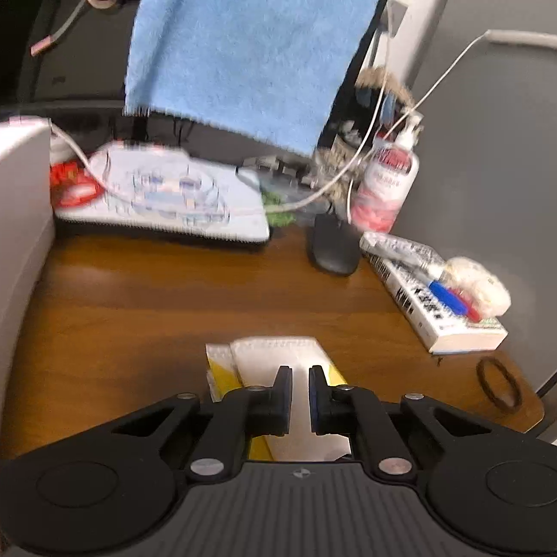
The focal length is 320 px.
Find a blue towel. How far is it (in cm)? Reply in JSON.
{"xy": [256, 68], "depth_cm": 33.5}
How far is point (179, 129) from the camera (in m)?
0.419
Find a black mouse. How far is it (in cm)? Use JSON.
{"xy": [334, 240], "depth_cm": 34.4}
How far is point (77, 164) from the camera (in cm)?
28.4
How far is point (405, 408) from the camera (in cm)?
8.8
